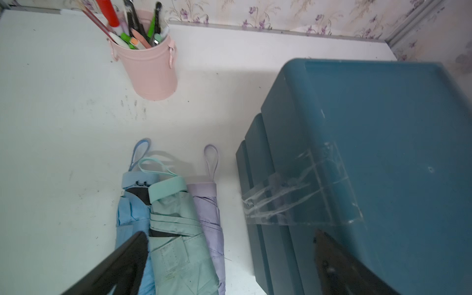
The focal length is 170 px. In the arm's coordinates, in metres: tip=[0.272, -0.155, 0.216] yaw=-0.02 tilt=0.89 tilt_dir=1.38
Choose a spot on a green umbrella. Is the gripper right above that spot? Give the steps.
Green umbrella: pixel (176, 229)
Spot straight below the gripper: (210, 228)
Offset right in the picture ≈ -0.047 m
Offset up in the picture ≈ 0.000 m
Picture right, in the arm's axes = (cos(yaw), sin(yaw)) = (cos(-0.02), sin(-0.02)) = (1.000, -0.020)
Picture up, in the arm's axes = (-sin(yaw), cos(yaw)) = (0.020, 1.000)
Move = offset right × picture right + offset up × picture up = -0.047 × (1.000, -0.020) + 0.000 × (0.020, 1.000) = (-0.047, 0.001) m
Goal = tip + move = (0.272, -0.155) + (-0.047, 0.001) = (0.225, -0.154) m
Length of the move = √((-0.047)² + 0.001²) = 0.047 m
Lined up (within 0.02 m)? 0.047 ≥ 0.02, so no
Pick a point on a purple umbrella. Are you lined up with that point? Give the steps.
Purple umbrella: pixel (209, 217)
Spot straight below the gripper: (210, 228)
Offset right in the picture ≈ -0.001 m
Offset up in the picture ≈ 0.015 m
Picture right, in the arm's axes = (cos(yaw), sin(yaw)) = (cos(-0.02), sin(-0.02)) = (1.000, -0.020)
Picture up, in the arm's axes = (-sin(yaw), cos(yaw)) = (0.020, 1.000)
Move = offset right × picture right + offset up × picture up = -0.001 × (1.000, -0.020) + 0.015 × (0.020, 1.000) = (-0.001, 0.015) m
Goal = tip + move = (0.272, -0.155) + (-0.001, 0.015) = (0.271, -0.140) m
Length of the move = √((-0.001)² + 0.015²) = 0.015 m
Lined up (within 0.02 m)? 0.015 < 0.02, so yes
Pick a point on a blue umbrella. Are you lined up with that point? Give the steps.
Blue umbrella: pixel (130, 217)
Spot straight below the gripper: (210, 228)
Offset right in the picture ≈ -0.113 m
Offset up in the picture ≈ 0.015 m
Picture right, in the arm's axes = (cos(yaw), sin(yaw)) = (cos(-0.02), sin(-0.02)) = (1.000, -0.020)
Picture up, in the arm's axes = (-sin(yaw), cos(yaw)) = (0.020, 1.000)
Move = offset right × picture right + offset up × picture up = -0.113 × (1.000, -0.020) + 0.015 × (0.020, 1.000) = (-0.113, 0.017) m
Goal = tip + move = (0.272, -0.155) + (-0.113, 0.017) = (0.159, -0.138) m
Length of the move = √((-0.113)² + 0.017²) = 0.114 m
Lined up (within 0.02 m)? 0.114 ≥ 0.02, so no
